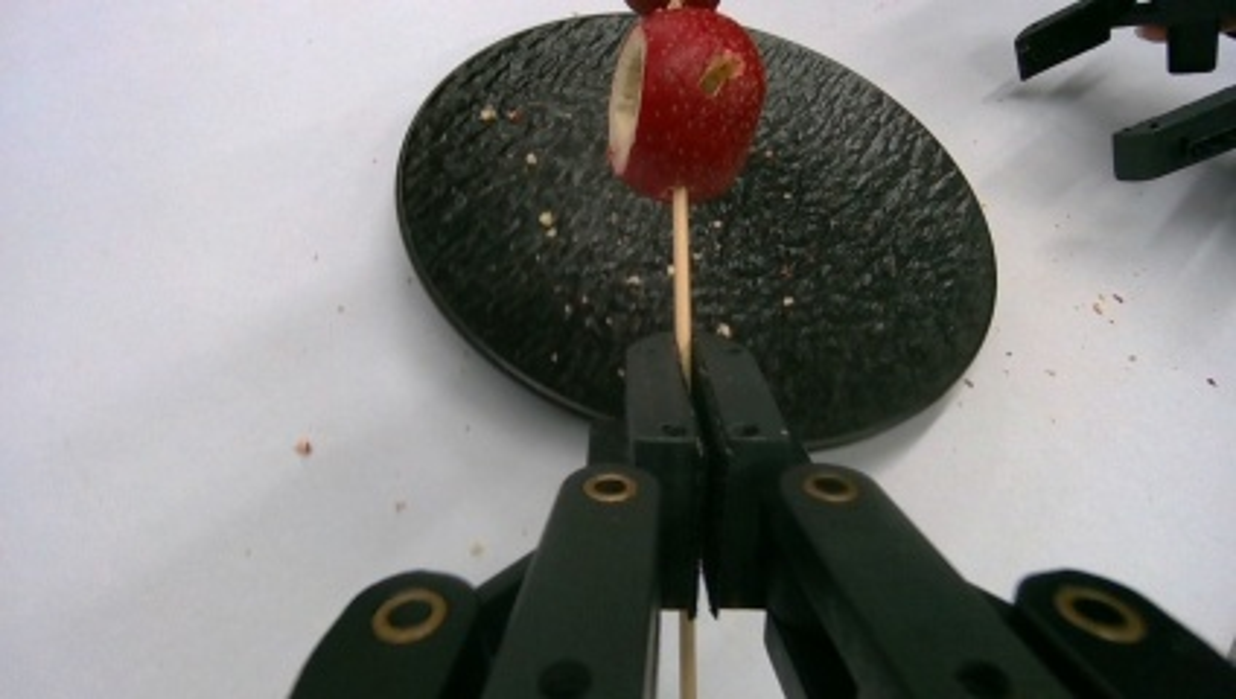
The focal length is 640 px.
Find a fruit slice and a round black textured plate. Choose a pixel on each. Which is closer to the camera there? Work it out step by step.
Fruit slice: at (689, 88), depth ≈ 9.6 cm
Round black textured plate: at (843, 269), depth ≈ 22.3 cm
Depths: 9.6 < 22.3
Closer to the camera: fruit slice
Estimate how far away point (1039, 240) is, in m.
0.26
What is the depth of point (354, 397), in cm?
18.4
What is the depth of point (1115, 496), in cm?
19.9
